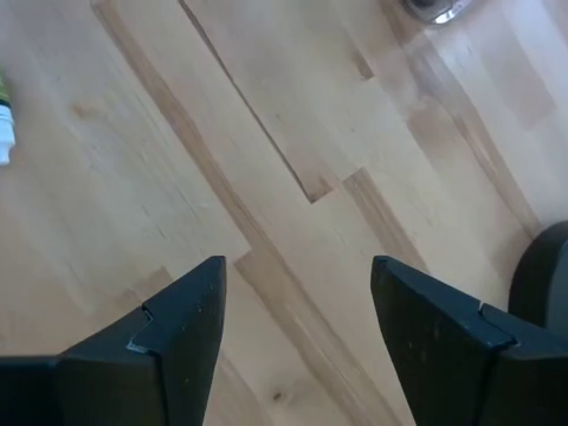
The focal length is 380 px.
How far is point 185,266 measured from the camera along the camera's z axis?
0.200 meters

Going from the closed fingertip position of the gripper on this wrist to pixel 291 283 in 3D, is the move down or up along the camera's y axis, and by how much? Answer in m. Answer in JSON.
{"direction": "down", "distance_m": 0.021}

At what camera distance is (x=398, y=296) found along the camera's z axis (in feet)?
0.295

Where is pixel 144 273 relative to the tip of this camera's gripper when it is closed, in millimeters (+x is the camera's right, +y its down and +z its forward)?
(-78, 12, 83)

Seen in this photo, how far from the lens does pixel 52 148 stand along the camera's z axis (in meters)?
0.185

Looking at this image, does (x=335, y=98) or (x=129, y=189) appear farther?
(x=335, y=98)

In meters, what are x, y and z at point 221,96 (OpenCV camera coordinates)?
(-0.035, -0.066, 0.216)

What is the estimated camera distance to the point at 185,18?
213 mm

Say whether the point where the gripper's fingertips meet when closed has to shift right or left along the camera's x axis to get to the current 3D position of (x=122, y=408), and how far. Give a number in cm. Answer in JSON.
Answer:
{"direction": "left", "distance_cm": 2.7}

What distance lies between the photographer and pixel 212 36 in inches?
8.57

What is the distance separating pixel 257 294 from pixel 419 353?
0.137 m

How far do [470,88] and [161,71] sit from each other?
21.2 centimetres

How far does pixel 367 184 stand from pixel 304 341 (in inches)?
3.99

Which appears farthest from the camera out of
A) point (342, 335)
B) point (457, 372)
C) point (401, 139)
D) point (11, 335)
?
point (401, 139)

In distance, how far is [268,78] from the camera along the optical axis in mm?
226

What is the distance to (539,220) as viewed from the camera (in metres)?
0.285

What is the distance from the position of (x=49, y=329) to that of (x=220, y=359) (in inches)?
3.30

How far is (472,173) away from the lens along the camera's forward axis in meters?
0.269

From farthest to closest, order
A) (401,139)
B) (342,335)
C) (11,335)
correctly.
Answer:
(401,139)
(342,335)
(11,335)

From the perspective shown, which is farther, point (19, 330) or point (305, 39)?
point (305, 39)

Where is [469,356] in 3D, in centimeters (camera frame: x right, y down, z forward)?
(3.1, 2.4, 6.5)

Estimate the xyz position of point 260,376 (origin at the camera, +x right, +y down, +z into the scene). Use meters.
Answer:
(-0.012, 0.088, 0.207)

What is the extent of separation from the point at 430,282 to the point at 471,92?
0.778ft

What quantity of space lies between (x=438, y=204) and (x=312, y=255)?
0.316 ft

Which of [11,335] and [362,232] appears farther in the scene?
[362,232]

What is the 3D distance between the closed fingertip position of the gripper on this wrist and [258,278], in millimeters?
106

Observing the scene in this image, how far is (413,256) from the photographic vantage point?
0.808 feet
